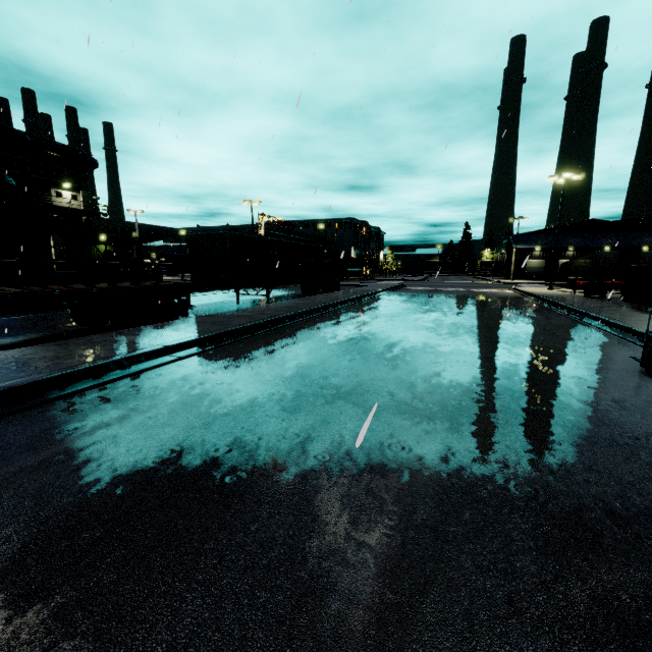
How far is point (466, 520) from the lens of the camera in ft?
9.07

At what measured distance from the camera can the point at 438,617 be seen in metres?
1.99

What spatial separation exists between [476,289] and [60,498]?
36.0m

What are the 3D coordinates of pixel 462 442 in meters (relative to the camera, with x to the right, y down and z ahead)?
(1.67, 1.43, 4.00)

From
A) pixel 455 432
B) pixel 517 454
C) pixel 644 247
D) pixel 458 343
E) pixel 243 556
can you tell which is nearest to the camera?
pixel 243 556

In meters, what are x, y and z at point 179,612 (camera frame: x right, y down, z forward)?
(-0.90, 1.76, 2.00)

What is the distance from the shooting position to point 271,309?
14.4 metres

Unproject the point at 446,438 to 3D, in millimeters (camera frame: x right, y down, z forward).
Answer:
(1515, 1412, 4090)

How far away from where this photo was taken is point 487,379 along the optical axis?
6.30m

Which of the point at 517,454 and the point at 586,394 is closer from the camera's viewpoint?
the point at 517,454

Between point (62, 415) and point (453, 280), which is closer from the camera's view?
point (62, 415)

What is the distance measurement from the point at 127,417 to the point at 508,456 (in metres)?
4.95

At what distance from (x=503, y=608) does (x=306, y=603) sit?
1241mm

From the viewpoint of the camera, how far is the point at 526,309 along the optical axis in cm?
1759

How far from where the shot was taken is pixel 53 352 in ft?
22.6

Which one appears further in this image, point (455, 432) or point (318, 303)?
point (318, 303)

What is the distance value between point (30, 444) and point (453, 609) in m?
4.68

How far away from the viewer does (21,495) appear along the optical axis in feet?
9.86

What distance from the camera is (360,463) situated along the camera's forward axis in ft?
11.7

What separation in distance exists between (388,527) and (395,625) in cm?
75

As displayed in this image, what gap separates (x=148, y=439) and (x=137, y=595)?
7.05ft

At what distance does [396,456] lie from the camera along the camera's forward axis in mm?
3682

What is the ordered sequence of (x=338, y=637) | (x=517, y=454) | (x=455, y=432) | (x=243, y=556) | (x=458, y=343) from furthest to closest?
1. (x=458, y=343)
2. (x=455, y=432)
3. (x=517, y=454)
4. (x=243, y=556)
5. (x=338, y=637)
